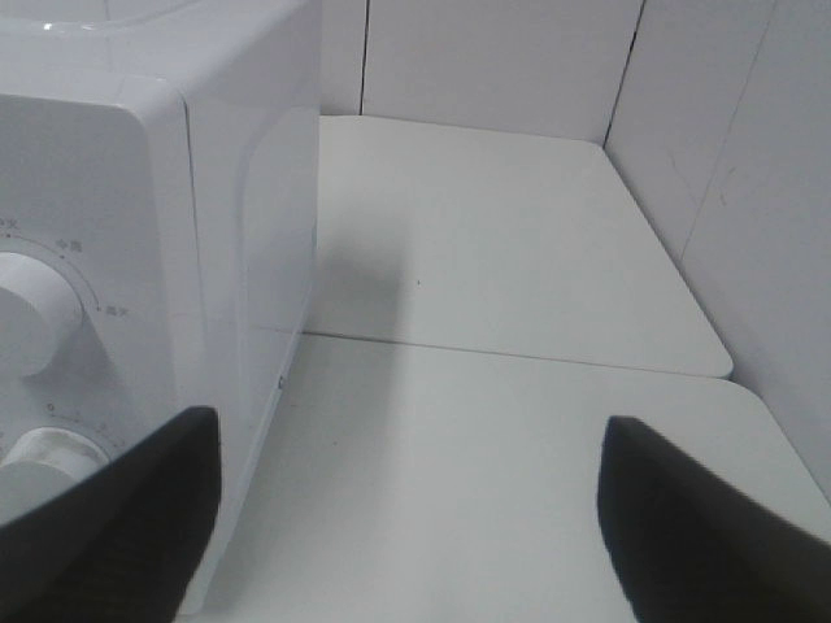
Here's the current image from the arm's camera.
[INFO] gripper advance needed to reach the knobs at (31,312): 82 millimeters.
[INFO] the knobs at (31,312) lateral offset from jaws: Left 113 millimeters.
